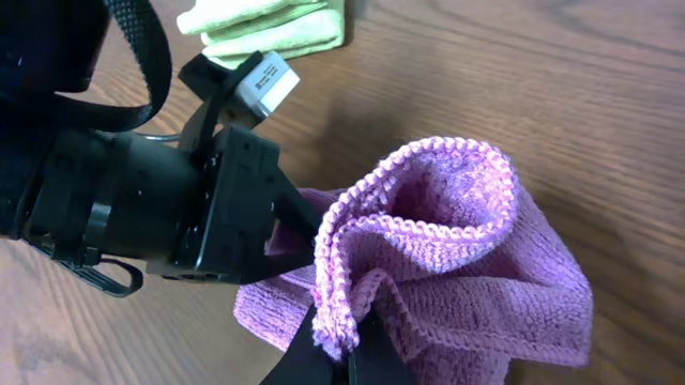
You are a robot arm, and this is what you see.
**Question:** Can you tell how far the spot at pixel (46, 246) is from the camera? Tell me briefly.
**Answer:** From the viewpoint of this photo, the spot at pixel (46, 246) is 133 mm away.

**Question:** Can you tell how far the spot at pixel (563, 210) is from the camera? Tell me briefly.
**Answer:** From the viewpoint of this photo, the spot at pixel (563, 210) is 200 mm away.

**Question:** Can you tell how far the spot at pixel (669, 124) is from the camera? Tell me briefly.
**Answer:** From the viewpoint of this photo, the spot at pixel (669, 124) is 203 mm away.

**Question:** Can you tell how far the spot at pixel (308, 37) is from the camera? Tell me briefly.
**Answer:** From the viewpoint of this photo, the spot at pixel (308, 37) is 335 mm away.

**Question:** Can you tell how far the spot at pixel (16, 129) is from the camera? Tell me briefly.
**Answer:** From the viewpoint of this photo, the spot at pixel (16, 129) is 120 mm away.

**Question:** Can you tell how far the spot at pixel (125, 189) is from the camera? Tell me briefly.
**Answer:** From the viewpoint of this photo, the spot at pixel (125, 189) is 135 mm away.

